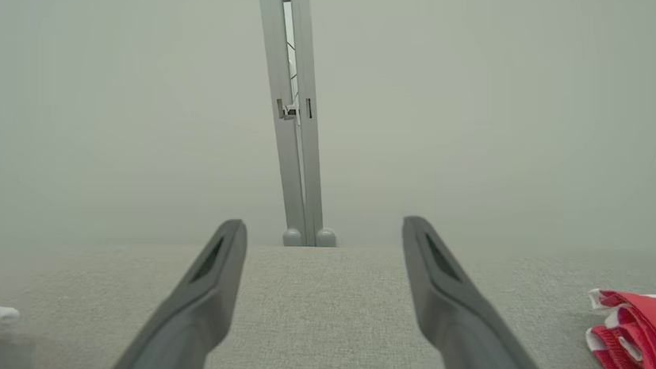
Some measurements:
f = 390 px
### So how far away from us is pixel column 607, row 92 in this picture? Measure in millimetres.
Roughly 627 mm from the viewpoint.

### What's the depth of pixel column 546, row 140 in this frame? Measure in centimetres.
Around 66.5 cm.

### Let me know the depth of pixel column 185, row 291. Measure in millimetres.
Pixel column 185, row 291 sits about 82 mm away.

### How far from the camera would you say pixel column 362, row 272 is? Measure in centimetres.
42.3 cm, roughly.

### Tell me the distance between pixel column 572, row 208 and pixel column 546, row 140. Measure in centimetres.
I get 13.7 cm.

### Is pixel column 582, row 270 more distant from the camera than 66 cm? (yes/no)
No.

